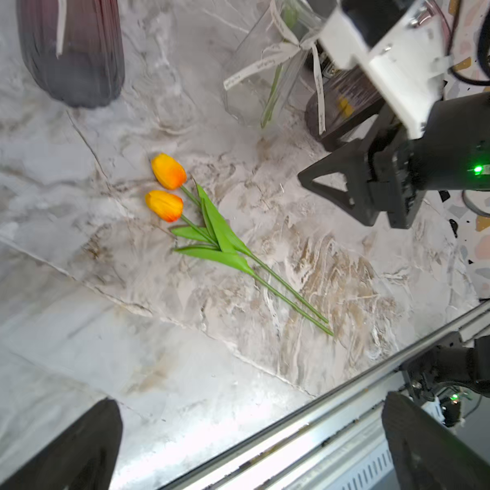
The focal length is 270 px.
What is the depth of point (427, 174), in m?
0.187
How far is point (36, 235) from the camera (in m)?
0.287
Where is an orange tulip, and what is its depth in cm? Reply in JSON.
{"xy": [163, 203], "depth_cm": 32.6}
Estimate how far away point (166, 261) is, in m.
0.342
